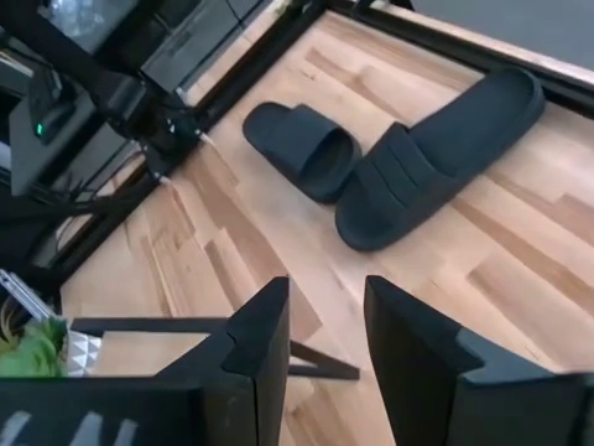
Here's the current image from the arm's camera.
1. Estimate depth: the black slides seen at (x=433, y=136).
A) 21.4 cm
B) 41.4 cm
B
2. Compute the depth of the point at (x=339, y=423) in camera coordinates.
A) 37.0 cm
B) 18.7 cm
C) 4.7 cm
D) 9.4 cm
A
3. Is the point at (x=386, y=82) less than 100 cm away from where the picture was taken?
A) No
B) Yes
B
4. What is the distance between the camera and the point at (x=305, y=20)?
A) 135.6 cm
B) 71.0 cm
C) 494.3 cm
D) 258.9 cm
B
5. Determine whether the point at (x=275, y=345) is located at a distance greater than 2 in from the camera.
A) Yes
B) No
A
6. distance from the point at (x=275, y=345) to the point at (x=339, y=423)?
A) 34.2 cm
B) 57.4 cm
A
